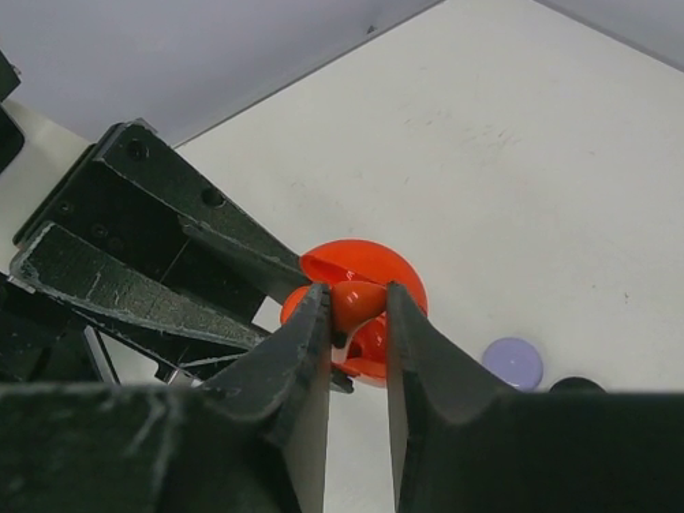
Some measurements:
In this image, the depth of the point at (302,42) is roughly 78 centimeters.
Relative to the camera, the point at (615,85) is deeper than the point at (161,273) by 39 centimeters.
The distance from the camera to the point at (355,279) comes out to 17 centimeters.
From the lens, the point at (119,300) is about 19 centimeters away.
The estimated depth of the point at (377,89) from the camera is 68 centimeters.
